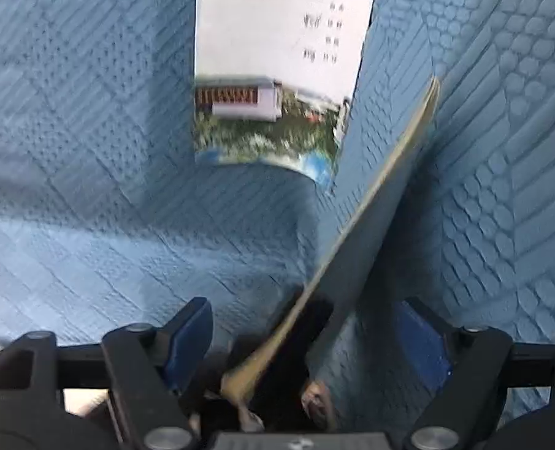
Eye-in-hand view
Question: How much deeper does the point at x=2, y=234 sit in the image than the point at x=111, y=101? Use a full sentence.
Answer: The distance from the camera to the point at x=2, y=234 exceeds that to the point at x=111, y=101 by 11.2 cm.

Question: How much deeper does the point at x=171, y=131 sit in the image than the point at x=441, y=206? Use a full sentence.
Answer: The distance from the camera to the point at x=171, y=131 exceeds that to the point at x=441, y=206 by 15.7 cm.

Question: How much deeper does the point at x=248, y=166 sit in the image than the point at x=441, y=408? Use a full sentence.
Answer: The distance from the camera to the point at x=248, y=166 exceeds that to the point at x=441, y=408 by 34.8 cm.

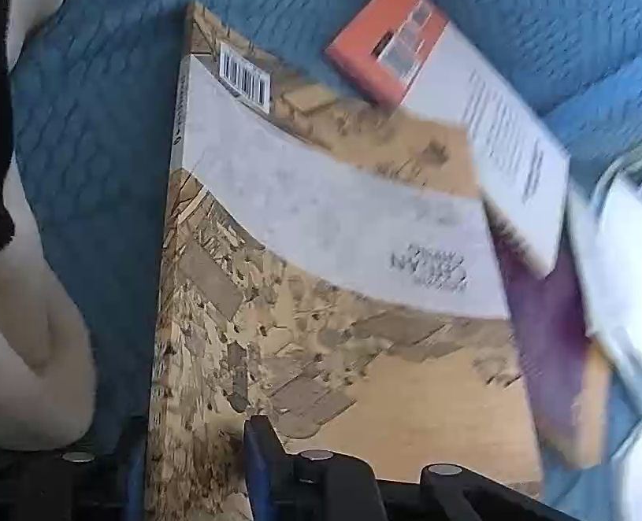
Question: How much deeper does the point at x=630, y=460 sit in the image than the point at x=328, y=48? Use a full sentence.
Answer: The distance from the camera to the point at x=630, y=460 exceeds that to the point at x=328, y=48 by 12.7 cm.

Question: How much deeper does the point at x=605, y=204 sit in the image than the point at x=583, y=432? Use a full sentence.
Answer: The distance from the camera to the point at x=605, y=204 exceeds that to the point at x=583, y=432 by 12.7 cm.

